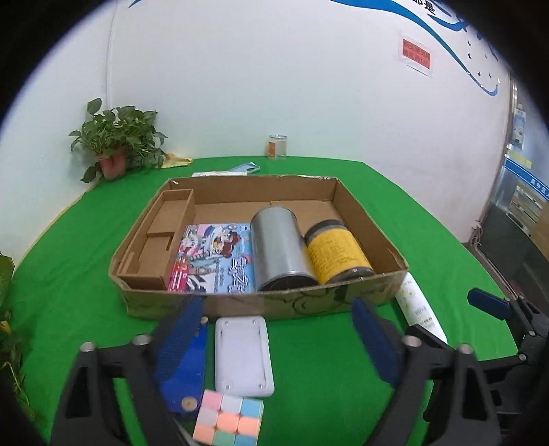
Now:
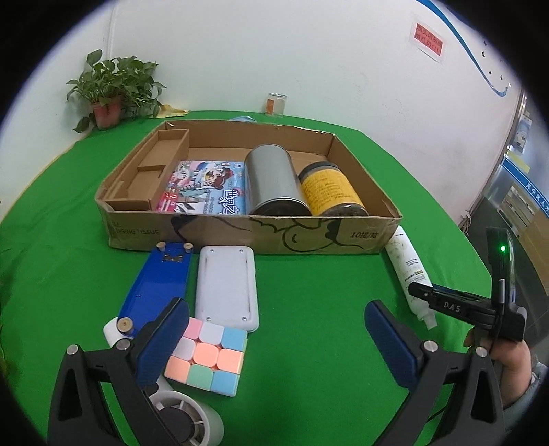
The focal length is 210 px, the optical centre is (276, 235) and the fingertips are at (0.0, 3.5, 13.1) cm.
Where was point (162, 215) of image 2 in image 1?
[176, 295]
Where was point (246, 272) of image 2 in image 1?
[260, 342]
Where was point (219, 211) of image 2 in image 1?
[229, 283]
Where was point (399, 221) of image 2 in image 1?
[406, 271]
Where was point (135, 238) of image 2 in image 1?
[152, 311]
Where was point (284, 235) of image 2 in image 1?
[294, 304]
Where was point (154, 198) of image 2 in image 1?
[166, 273]
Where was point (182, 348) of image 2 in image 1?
[206, 416]
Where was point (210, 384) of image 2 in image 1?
[233, 444]
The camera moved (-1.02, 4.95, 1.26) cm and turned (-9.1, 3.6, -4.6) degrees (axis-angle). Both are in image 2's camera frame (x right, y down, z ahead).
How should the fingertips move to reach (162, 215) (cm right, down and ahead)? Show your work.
In image 1: (176, 295)
Lens distortion: too large to triangulate
Estimated depth ≈ 21.5 cm
Right of the camera ≈ -13.2 cm
Down from the camera ≈ -2.4 cm
From the fingertips = (right, down, depth) − fingertips = (-13.2, -2.4, 21.5) − (0.0, 3.5, 13.1) = (-13.2, -5.9, 8.4) cm
Would closing now pinch that exact spot? no
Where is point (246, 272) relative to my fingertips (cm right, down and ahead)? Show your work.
In image 1: (260, 342)
Lens distortion: too large to triangulate
Estimated depth ≈ 24.2 cm
Right of the camera = (x − centre x) × depth / focal length = (246 − 276) × 24.2 / 210 = -3.5 cm
Down from the camera = (y − centre y) × depth / focal length = (272 − 235) × 24.2 / 210 = 4.3 cm
From the fingertips = (right, down, depth) − fingertips = (-3.5, 4.3, 24.2) − (0.0, 3.5, 13.1) = (-3.5, 0.8, 11.1) cm
Would closing now pinch that exact spot? no
